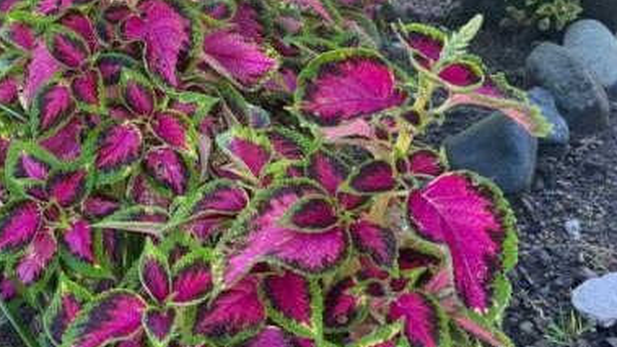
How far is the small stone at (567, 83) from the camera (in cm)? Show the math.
Edges: (535, 46), (602, 128)
Physical span ≈ 19.0 cm
Apparent span = √((602 − 535)² + (128 − 46)²) = 106 px
Focal length ≈ 1080 px
Depth = focal length × physical span / apparent span = 1080 × 19.0 / 106 = 193.6 cm
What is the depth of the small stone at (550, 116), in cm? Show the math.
Edges: (539, 87), (558, 147)
Physical span ≈ 11.0 cm
Apparent span = √((558 − 539)² + (147 − 87)²) = 63 px
Depth = focal length × physical span / apparent span = 1080 × 11.0 / 63 = 188.6 cm
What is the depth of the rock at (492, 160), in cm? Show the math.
Edges: (448, 139), (532, 185)
Physical span ≈ 15.5 cm
Apparent span = √((532 − 448)² + (185 − 139)²) = 96 px
Depth = focal length × physical span / apparent span = 1080 × 15.5 / 96 = 174.4 cm
